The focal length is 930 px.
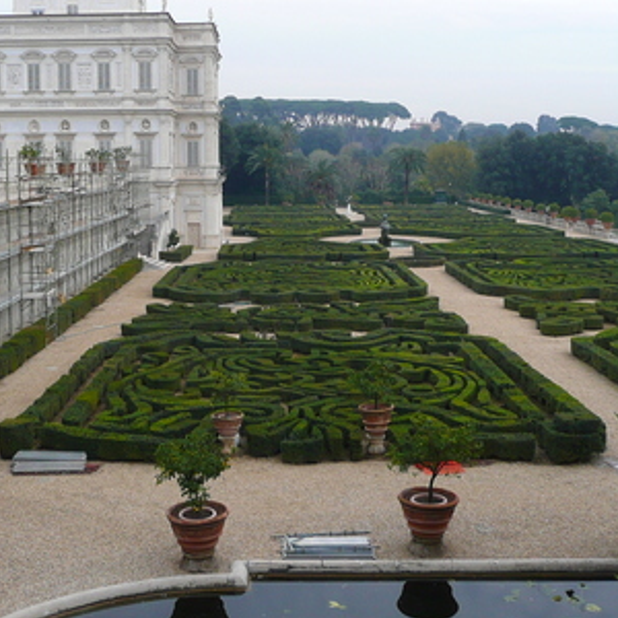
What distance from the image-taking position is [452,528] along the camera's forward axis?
11455 mm

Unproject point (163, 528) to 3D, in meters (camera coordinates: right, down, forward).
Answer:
(-1.73, 2.59, 11.25)

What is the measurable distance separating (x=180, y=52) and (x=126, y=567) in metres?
35.9

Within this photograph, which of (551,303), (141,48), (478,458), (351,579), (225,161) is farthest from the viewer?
(225,161)

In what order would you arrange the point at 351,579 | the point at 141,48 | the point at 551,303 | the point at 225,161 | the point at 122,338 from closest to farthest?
the point at 351,579 < the point at 122,338 < the point at 551,303 < the point at 141,48 < the point at 225,161

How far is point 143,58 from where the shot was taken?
1545 inches

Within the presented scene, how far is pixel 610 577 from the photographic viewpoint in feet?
34.5

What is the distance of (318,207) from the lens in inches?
2510

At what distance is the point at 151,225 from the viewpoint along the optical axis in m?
39.0

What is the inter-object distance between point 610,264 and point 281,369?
1906 cm

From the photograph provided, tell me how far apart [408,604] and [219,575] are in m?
1.97

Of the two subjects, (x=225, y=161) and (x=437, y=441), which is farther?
(x=225, y=161)

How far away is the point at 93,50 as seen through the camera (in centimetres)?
3923

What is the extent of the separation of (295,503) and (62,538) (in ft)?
9.66

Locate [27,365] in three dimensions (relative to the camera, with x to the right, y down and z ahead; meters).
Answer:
(-5.82, 1.17, 19.11)

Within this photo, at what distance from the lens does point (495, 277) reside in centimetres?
2990

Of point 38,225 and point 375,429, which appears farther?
point 38,225

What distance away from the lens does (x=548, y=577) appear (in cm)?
1046

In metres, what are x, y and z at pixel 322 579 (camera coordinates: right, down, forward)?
(0.13, 2.90, 10.36)

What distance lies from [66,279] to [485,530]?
59.4 feet

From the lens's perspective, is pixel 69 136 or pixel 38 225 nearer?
pixel 38 225

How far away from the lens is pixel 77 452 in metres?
13.6

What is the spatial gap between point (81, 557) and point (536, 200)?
6607 cm
